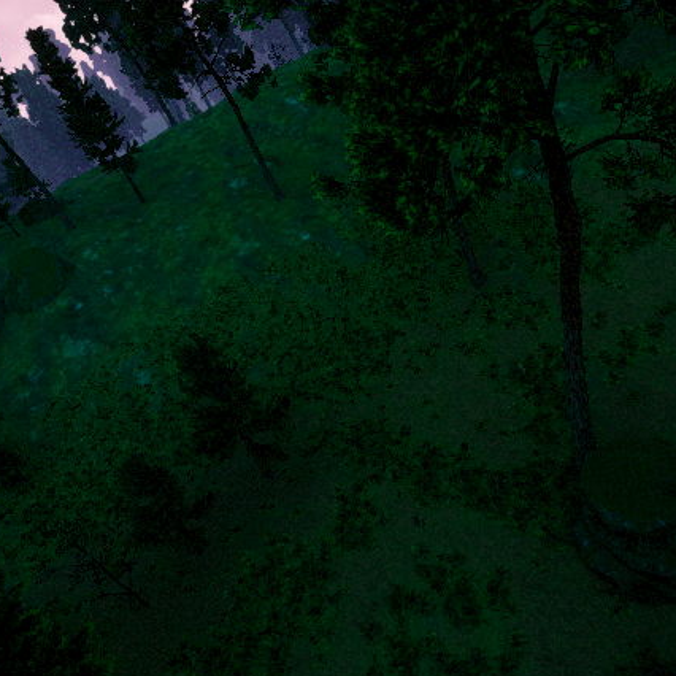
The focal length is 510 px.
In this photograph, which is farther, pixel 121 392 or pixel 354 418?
pixel 121 392

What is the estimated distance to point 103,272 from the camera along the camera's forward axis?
4311cm

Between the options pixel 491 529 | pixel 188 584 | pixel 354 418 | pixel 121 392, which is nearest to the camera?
pixel 491 529

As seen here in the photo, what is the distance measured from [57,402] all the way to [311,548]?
2264 centimetres

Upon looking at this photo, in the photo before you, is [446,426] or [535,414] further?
[446,426]

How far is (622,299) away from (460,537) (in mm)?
14941

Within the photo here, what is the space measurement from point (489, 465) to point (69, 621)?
19668mm

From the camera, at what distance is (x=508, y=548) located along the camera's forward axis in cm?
1968

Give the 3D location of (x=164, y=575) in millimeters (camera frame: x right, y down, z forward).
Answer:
(-7766, 10506, 23394)

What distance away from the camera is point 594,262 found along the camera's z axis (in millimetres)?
28646

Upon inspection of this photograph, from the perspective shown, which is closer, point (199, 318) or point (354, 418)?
point (354, 418)

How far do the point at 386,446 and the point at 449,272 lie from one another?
13167 mm

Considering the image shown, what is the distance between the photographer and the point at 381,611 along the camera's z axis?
764 inches

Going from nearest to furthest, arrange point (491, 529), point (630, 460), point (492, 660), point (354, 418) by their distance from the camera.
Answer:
point (492, 660), point (630, 460), point (491, 529), point (354, 418)

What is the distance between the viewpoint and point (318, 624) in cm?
1995

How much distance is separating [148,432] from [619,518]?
85.5ft

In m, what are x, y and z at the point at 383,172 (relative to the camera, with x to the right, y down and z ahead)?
(0.84, -3.12, 9.31)

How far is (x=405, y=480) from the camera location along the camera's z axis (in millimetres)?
23796

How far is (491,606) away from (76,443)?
2614 centimetres

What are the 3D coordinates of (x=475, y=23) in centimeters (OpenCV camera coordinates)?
(233, -537, 830)

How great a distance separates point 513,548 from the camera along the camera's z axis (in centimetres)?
1960

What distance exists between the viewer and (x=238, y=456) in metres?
29.0

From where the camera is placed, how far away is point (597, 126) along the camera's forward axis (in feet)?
122
